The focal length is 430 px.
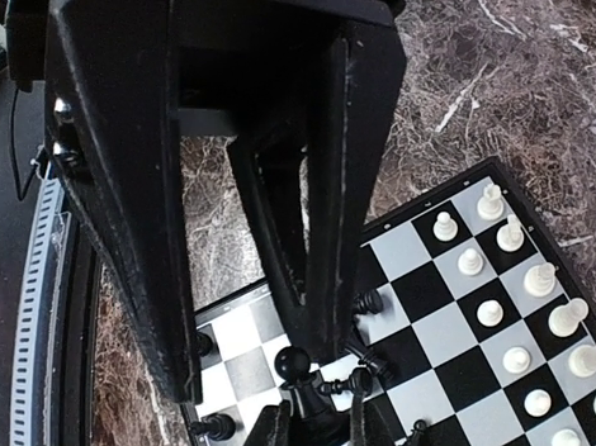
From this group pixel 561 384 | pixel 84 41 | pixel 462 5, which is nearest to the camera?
pixel 84 41

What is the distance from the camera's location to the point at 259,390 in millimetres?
277

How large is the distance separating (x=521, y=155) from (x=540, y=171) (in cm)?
2.0

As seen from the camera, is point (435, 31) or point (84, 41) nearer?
point (84, 41)

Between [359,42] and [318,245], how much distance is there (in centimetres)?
4.6

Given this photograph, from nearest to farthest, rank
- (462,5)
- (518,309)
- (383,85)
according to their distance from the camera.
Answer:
(383,85)
(518,309)
(462,5)

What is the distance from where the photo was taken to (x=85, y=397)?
340mm

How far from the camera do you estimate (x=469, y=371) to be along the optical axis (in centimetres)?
23.7

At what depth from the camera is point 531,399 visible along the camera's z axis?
213 mm

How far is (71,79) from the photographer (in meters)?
0.06

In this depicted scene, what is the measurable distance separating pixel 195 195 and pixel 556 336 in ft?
1.01

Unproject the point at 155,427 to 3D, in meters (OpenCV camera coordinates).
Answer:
(-0.114, 0.163, 0.308)

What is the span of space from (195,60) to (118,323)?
317 millimetres

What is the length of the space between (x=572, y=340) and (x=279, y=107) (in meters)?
0.23

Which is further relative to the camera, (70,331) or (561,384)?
(70,331)

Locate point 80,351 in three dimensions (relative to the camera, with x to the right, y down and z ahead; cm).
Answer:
(-20.2, 12.1, 36.0)

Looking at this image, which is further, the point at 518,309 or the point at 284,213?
the point at 518,309

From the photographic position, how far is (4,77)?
2.162 ft

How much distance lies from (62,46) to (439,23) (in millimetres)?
388

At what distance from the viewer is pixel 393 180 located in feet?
1.06

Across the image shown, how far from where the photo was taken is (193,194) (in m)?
0.39

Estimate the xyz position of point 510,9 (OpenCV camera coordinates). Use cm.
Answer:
(20.4, -20.5, 34.9)

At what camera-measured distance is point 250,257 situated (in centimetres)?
33.9
